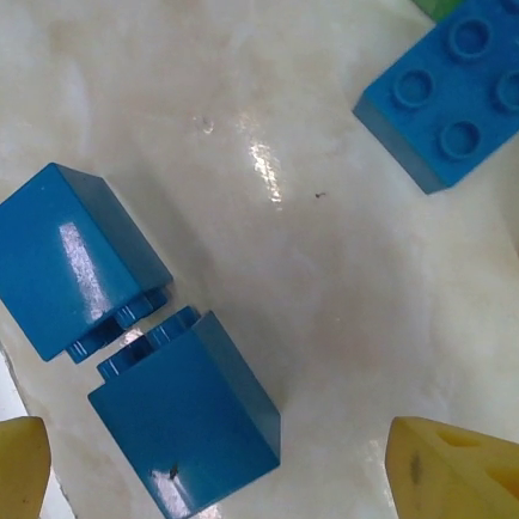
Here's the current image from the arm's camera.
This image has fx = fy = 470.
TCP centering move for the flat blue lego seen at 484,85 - right: 6 centimeters, up: 6 centimeters
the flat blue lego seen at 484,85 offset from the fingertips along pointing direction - 5 centimeters
